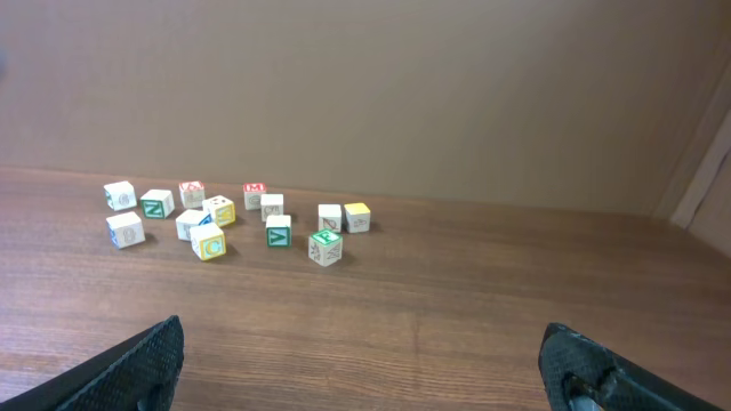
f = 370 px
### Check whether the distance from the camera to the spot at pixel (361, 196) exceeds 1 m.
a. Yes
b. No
b. No

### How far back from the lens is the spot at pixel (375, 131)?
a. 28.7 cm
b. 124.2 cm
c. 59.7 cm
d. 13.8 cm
c. 59.7 cm

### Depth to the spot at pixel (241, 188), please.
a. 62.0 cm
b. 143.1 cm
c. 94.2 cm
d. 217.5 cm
a. 62.0 cm

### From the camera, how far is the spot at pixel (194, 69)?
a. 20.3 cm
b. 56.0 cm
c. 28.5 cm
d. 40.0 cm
b. 56.0 cm

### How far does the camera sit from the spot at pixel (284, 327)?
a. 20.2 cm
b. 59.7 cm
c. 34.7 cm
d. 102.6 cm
c. 34.7 cm

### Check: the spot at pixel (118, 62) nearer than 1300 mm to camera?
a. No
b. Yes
b. Yes

